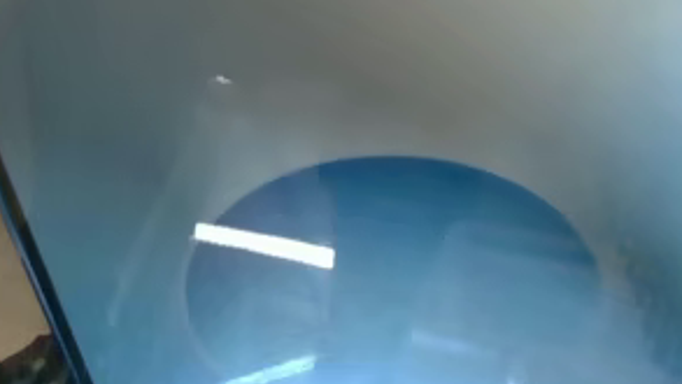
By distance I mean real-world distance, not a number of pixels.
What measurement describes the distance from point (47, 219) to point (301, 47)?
0.032 meters

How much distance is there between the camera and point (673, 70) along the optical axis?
0.192ft

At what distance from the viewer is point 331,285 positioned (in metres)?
0.077

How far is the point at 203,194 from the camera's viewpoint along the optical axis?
7.1 centimetres

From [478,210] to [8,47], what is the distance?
0.139 feet

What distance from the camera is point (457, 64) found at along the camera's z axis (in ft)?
0.197

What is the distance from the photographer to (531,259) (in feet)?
0.238

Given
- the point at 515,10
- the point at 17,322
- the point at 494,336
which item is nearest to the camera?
the point at 515,10

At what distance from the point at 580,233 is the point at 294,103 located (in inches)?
1.16

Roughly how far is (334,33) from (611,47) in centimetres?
2.2

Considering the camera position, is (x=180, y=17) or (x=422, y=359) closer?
(x=180, y=17)

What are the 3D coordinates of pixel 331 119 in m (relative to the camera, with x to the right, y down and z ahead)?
(-0.001, -0.006, 0.064)

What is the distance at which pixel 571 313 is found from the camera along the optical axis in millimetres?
77

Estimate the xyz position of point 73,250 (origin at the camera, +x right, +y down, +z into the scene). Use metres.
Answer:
(-0.026, 0.005, 0.078)

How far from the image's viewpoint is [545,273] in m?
0.074

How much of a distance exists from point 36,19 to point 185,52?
0.47 inches

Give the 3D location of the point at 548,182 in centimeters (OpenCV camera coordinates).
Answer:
(1.9, -0.1, 6.7)

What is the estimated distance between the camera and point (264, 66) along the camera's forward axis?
62mm

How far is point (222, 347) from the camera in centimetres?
8.4

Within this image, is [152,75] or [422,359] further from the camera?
[422,359]

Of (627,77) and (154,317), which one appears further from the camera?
(154,317)

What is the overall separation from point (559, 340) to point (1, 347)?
138 mm

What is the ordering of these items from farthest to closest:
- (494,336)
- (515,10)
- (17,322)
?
1. (17,322)
2. (494,336)
3. (515,10)
